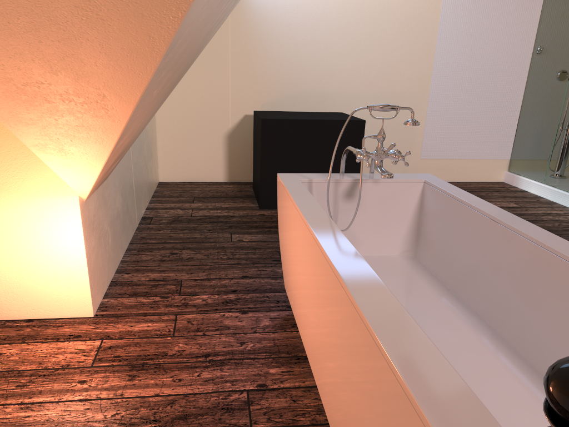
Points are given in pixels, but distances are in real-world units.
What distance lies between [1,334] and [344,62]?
158 inches

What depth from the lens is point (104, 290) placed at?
8.46 ft

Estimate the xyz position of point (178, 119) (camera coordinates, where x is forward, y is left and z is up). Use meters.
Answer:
(4.96, 1.07, 1.15)

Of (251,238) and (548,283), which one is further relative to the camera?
(251,238)

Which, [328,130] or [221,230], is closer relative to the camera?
[221,230]

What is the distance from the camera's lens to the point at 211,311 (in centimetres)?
245

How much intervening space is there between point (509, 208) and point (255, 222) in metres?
2.39

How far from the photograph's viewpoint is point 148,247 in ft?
10.8

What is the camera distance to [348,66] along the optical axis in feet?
16.5

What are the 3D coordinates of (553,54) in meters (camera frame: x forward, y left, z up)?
(4.88, -2.67, 1.77)

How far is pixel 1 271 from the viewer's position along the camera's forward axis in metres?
2.21

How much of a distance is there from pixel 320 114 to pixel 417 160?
1.47m

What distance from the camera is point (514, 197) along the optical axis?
494 cm

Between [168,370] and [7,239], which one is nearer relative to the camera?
[168,370]

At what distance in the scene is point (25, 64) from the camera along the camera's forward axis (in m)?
1.08

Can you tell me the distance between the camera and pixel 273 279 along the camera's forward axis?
2.83m

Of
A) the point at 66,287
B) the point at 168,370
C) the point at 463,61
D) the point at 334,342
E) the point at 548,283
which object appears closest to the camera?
the point at 334,342

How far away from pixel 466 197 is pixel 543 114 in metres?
3.65

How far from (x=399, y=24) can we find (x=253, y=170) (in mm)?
2082

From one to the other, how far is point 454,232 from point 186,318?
1296 mm

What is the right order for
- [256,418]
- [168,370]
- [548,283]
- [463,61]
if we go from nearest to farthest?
[548,283]
[256,418]
[168,370]
[463,61]

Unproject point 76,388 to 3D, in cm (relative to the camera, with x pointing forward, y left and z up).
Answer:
(184, 78, -58)

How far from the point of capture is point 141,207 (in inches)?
155
